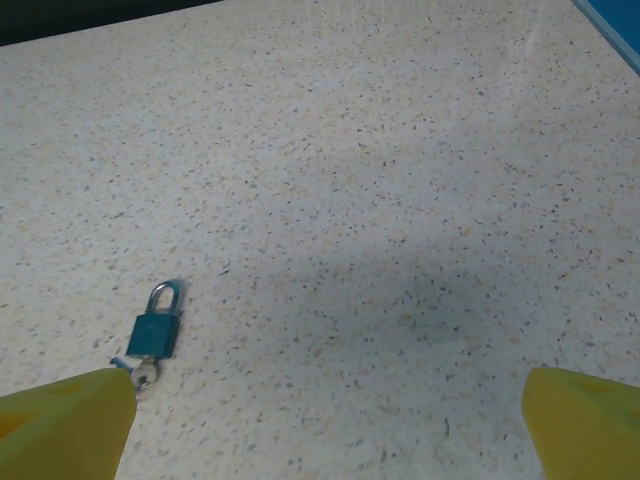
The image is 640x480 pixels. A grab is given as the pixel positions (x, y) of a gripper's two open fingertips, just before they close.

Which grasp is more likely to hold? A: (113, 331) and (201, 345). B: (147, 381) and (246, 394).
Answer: A

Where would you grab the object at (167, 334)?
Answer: [[125, 325], [195, 324]]

